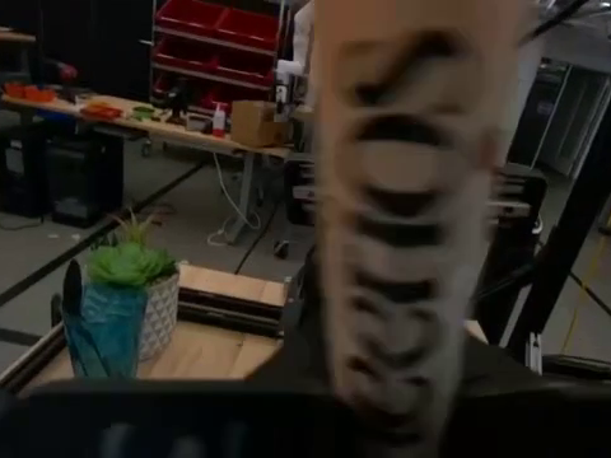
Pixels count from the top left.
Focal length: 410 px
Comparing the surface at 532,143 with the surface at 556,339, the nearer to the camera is the surface at 556,339.
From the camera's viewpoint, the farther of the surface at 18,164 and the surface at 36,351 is the surface at 18,164.
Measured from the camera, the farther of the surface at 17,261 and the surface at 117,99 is the surface at 117,99.
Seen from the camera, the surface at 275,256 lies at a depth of 292 cm.
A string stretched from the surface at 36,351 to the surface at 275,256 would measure 233 cm.
